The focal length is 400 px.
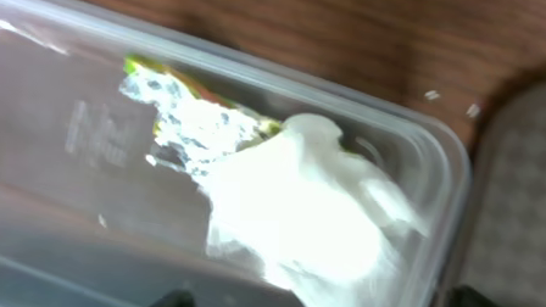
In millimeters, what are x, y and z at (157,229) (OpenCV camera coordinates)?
(-74, 50, 266)

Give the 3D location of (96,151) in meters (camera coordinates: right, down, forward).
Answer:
(-0.112, -0.001, 0.270)

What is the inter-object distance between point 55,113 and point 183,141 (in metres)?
0.088

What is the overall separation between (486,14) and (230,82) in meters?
0.157

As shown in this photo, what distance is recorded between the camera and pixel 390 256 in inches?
7.03

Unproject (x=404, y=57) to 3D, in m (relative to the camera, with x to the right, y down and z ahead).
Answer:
(0.078, -0.057, 0.229)

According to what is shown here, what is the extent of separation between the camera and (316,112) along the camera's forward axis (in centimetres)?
23.9

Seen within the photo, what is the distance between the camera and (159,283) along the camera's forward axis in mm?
268

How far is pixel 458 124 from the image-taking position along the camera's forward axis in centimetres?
22.4

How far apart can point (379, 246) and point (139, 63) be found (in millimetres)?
183

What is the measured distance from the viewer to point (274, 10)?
0.244m

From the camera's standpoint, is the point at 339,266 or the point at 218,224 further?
the point at 218,224

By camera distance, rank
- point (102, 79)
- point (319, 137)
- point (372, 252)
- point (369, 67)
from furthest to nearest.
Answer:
point (102, 79), point (369, 67), point (319, 137), point (372, 252)

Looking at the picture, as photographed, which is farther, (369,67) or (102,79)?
(102,79)

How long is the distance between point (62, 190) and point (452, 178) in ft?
0.818

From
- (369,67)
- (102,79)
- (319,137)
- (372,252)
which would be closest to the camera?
(372,252)

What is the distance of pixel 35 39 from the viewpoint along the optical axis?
27.5 cm

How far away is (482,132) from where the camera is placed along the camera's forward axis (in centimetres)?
22.2

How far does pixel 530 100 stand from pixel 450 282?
4.65 inches

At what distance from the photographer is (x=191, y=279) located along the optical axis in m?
0.263

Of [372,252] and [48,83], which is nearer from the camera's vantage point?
[372,252]

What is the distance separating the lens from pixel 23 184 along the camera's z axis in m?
0.281

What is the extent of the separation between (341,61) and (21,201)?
23.2 cm
